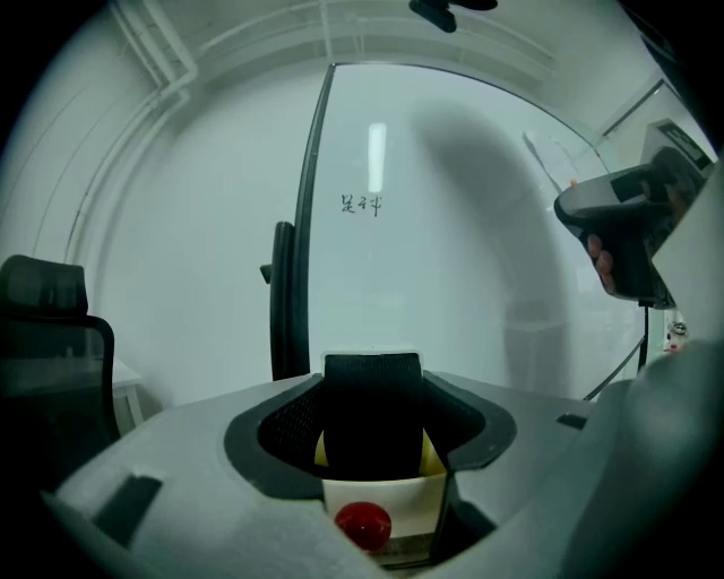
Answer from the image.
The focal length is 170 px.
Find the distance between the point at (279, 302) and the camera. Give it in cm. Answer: 17.0 centimeters
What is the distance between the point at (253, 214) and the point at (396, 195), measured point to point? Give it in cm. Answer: 18.9 centimeters
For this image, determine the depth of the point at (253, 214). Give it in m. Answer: 0.195 meters
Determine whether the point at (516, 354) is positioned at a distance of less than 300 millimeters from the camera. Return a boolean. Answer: true
